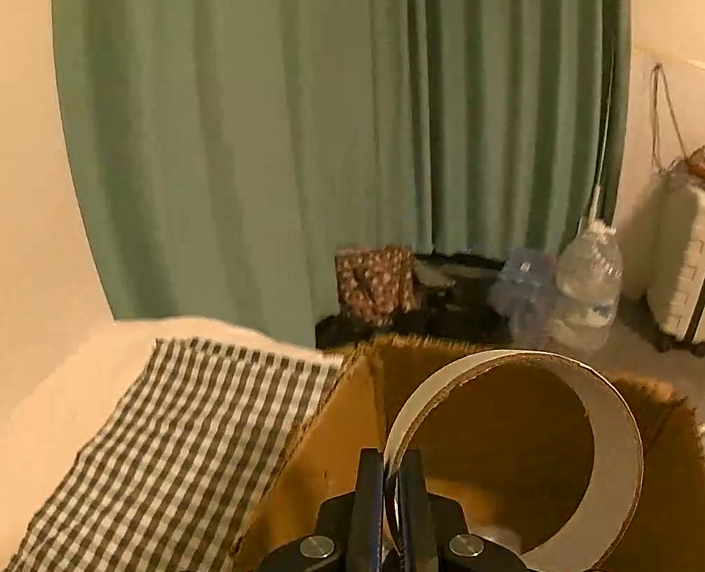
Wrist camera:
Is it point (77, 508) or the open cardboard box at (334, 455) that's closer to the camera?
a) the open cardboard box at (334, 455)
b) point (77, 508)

a

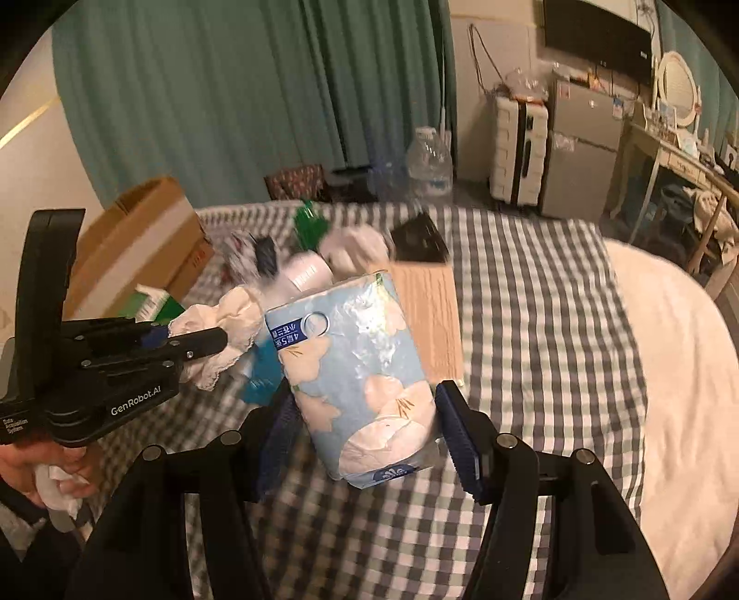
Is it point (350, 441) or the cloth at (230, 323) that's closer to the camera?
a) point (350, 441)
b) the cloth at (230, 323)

a

